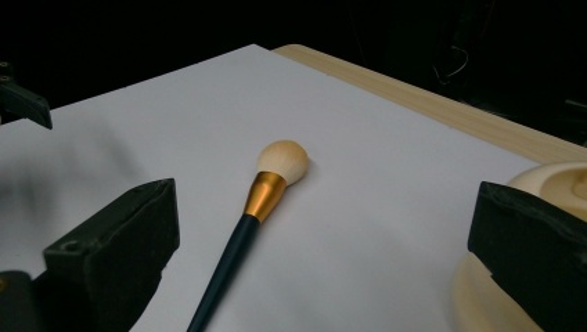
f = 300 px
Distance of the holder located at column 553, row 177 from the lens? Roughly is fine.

about 15 cm

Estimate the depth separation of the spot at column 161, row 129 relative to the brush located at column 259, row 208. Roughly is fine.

about 13 cm

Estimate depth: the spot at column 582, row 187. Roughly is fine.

about 16 cm

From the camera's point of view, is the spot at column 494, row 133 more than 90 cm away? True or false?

false

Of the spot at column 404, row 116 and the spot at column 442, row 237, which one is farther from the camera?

the spot at column 404, row 116

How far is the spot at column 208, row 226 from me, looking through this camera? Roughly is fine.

about 26 cm

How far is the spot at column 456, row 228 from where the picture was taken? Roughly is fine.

about 24 cm

